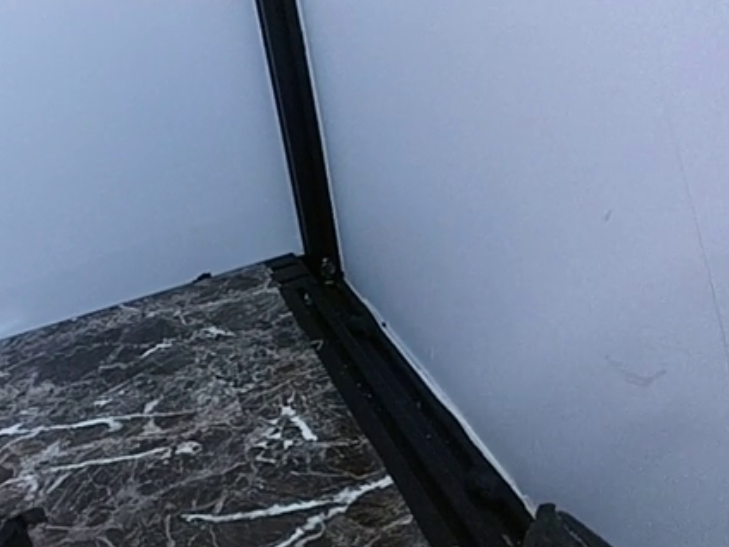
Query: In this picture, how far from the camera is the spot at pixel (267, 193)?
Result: 0.564m
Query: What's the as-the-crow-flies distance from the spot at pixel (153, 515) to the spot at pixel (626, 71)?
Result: 0.314m
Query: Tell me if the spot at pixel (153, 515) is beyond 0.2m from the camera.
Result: Yes
